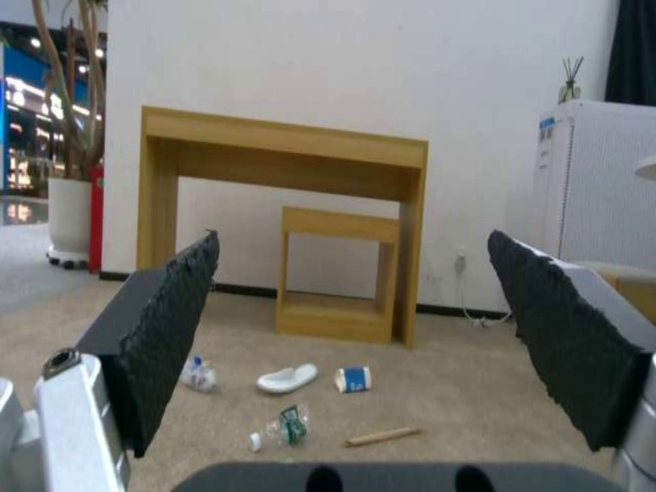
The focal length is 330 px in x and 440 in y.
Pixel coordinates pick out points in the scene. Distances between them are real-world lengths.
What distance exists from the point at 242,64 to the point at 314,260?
40.25 inches

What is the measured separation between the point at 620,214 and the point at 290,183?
170.6 cm

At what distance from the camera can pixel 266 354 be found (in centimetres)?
135.8

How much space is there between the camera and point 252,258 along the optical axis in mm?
2141

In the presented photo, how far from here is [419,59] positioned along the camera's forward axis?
2111 millimetres

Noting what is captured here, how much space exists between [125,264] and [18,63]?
6.68 meters

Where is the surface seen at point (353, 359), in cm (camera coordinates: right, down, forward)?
(10.8, 36.2, 140.5)

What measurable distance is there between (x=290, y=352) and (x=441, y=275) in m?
1.23

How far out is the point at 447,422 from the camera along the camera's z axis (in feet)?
3.45

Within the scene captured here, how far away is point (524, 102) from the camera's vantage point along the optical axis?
2169 mm

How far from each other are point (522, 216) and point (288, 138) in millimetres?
1662

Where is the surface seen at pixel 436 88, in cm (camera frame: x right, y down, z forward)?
(70.2, -76.3, 213.0)

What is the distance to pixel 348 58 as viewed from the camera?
2.09 m

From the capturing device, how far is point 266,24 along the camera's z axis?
2048 mm

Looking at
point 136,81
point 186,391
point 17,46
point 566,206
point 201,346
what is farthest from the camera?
point 17,46

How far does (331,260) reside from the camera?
215.6cm

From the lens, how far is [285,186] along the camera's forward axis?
1.86m

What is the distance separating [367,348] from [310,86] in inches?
50.06

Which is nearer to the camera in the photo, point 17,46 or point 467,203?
point 467,203

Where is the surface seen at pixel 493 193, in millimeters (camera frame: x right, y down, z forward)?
(1103, -261, 2196)

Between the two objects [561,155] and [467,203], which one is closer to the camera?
[561,155]

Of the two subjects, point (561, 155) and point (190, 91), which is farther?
point (190, 91)

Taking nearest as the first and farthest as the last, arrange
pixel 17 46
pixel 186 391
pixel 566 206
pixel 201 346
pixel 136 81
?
pixel 186 391
pixel 201 346
pixel 566 206
pixel 136 81
pixel 17 46
